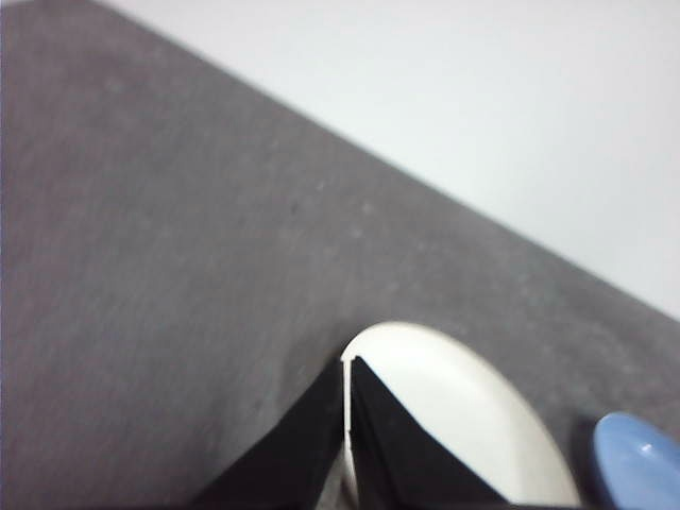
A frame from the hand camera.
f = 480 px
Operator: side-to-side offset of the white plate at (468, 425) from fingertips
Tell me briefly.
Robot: 9 centimetres right or so.
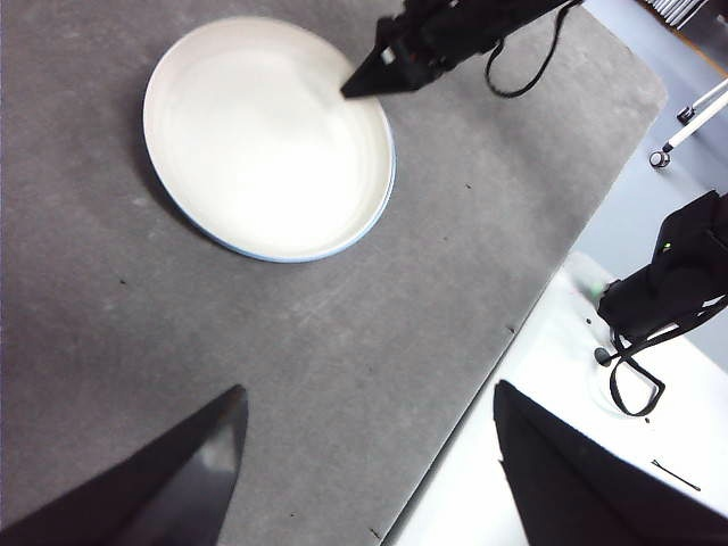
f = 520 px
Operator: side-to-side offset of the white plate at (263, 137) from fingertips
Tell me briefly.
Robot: 10 centimetres left or so.
